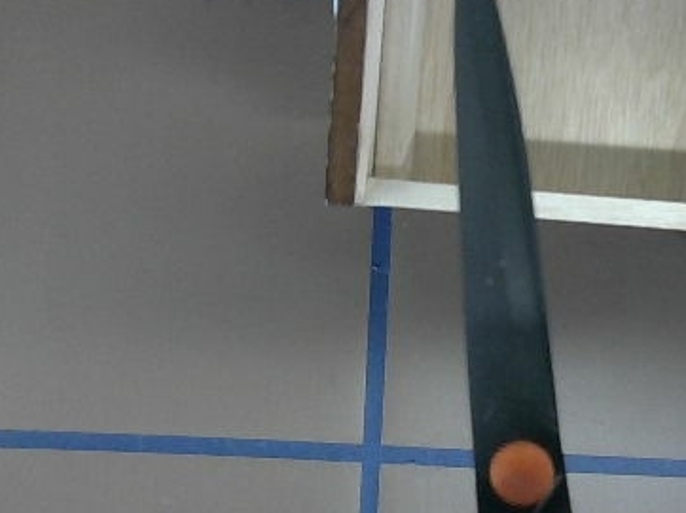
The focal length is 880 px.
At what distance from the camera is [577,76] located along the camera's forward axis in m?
0.33

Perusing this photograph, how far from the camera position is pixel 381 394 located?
0.47 meters

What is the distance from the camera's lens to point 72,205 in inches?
18.55

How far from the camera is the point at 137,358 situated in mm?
476

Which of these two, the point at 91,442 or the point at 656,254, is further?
the point at 91,442

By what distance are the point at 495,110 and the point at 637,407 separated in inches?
14.05

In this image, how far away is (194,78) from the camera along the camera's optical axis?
460 millimetres

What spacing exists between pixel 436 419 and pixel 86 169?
22.3 cm

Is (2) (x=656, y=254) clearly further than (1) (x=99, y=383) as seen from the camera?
No

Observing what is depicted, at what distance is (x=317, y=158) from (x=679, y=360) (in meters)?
0.22

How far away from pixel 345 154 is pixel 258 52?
0.20 meters

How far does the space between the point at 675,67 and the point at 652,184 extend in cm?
4.5

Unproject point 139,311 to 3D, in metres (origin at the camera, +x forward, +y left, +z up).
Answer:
(0.473, 0.105, -0.029)

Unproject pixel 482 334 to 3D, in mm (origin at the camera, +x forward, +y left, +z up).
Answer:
(142, -23, -13)

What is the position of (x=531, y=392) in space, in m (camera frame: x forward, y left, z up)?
(0.139, -0.031, -0.022)

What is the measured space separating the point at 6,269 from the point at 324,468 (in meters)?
0.19

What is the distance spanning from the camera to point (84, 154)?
1.536ft

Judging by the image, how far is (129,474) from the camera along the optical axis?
482 mm

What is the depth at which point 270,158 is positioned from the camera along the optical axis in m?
0.46

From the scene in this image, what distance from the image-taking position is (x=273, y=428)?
473mm

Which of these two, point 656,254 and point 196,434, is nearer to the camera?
point 656,254
